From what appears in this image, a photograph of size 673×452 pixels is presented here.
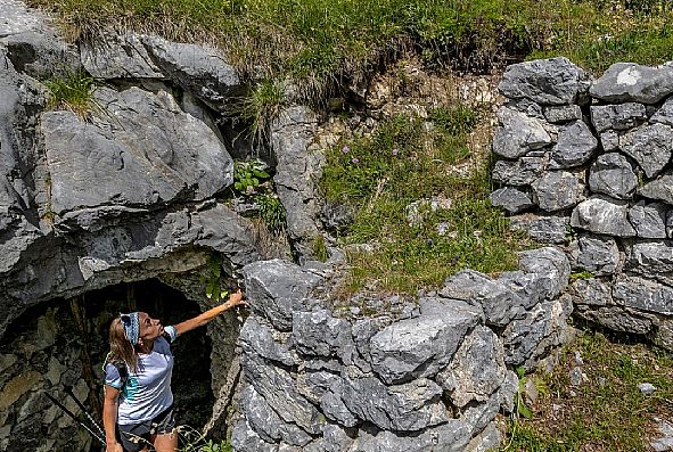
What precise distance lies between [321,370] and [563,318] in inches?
97.1

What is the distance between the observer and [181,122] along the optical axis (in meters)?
5.54

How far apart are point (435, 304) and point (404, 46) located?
328cm

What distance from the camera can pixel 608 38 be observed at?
4495 millimetres

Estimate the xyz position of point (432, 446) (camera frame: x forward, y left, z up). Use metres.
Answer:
(3.41, -0.77, -1.76)

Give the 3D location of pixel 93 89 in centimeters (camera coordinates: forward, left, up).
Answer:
(539, 233, 134)

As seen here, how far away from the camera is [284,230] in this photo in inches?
227

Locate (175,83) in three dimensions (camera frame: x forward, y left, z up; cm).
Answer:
(557, 163, 150)

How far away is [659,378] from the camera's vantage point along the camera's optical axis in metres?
3.65

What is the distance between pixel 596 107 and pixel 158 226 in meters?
4.60

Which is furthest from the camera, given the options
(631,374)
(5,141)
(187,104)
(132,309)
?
(132,309)

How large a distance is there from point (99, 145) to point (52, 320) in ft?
8.66

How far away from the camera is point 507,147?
14.6ft

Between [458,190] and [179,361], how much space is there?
5.11 meters

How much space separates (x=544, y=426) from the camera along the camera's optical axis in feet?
12.0

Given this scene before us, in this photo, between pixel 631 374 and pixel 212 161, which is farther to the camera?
pixel 212 161

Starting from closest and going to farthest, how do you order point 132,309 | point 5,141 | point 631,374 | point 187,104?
point 631,374
point 5,141
point 187,104
point 132,309

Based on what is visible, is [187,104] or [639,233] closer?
[639,233]

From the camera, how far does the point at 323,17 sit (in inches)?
215

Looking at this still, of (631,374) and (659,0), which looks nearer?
(631,374)

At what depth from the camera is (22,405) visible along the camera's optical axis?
19.9 ft

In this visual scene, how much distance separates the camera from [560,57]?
13.9 feet

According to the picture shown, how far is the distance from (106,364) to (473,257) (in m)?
3.86
